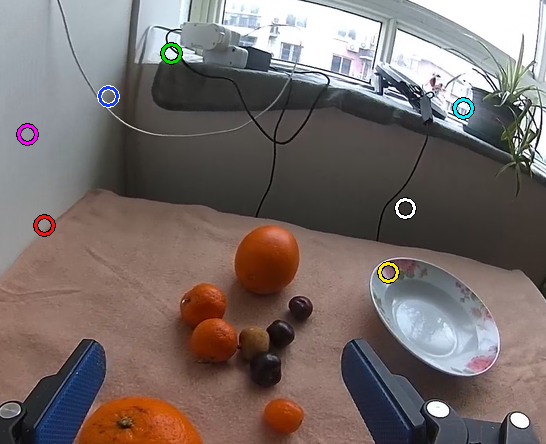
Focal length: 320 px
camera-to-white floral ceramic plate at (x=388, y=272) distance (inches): 14
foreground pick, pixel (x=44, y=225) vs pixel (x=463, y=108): pixel (x=44, y=225)
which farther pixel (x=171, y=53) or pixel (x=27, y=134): pixel (x=171, y=53)
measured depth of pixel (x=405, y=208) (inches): 24
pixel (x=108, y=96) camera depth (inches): 17
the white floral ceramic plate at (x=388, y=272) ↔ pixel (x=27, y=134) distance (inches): 17
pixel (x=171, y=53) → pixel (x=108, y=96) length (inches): 6
